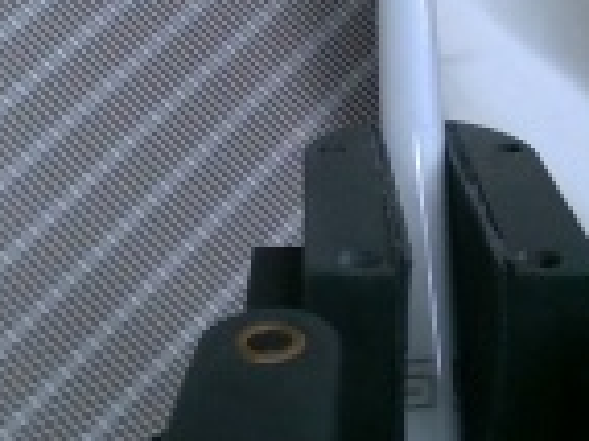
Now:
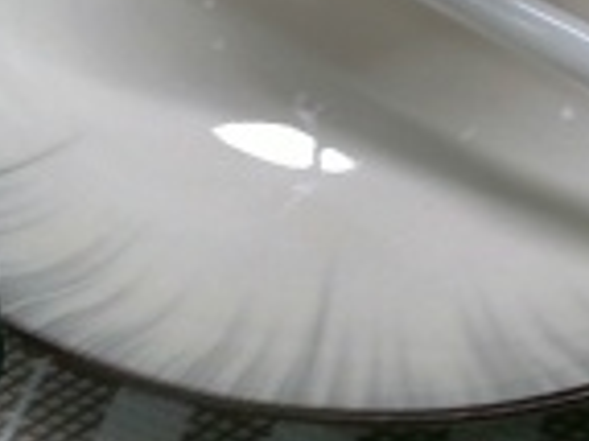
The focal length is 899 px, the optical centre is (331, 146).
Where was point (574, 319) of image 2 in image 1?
out of view
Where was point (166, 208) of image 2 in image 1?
[523, 122]
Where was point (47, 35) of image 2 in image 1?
out of view
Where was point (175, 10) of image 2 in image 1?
out of view
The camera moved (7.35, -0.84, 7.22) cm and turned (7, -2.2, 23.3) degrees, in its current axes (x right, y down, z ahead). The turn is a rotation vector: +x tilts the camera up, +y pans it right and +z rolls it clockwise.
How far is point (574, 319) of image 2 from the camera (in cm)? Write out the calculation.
In image 1: out of view, so can't triangulate
Depth ≈ 10.8 cm
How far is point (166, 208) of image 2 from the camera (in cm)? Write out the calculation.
In image 1: (523, 122)
Lens distortion: small
Corrected for the turn = (523, 122) rotated by (-7, 2.2, -23.3) degrees = (555, 148)
Parallax in x = 555 - 166 = 389 px
Pixels from centre = 555 - 331 = 224 px
Depth = (focal length · move right - pixels from centre · move ahead) / parallax = (899 · 7.35 - 224 · 7.22) / 389 = (6607.65 - 1617.28) / 389 = 4990.37 / 389 = 12.8 cm
